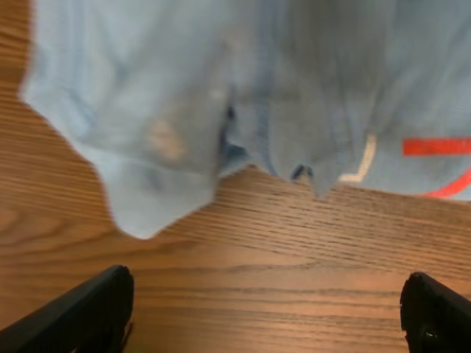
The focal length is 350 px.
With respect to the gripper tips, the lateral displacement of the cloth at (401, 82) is two inches right.
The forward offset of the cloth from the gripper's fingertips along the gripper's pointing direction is three inches.
